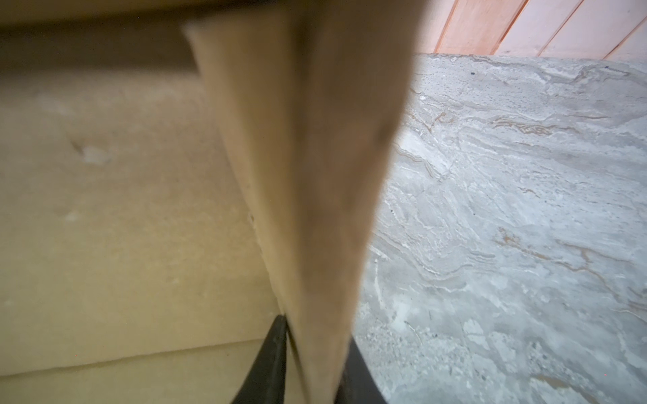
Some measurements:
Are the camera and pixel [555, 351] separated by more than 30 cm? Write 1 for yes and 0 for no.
0
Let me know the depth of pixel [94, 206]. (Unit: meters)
0.065 m, roughly.
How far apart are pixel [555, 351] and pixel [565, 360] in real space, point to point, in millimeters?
Around 6 mm, point to point.
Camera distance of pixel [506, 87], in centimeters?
23.7 cm.
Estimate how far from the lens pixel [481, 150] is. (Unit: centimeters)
Approximately 20.4 cm.
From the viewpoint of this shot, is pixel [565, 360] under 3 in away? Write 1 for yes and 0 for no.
0
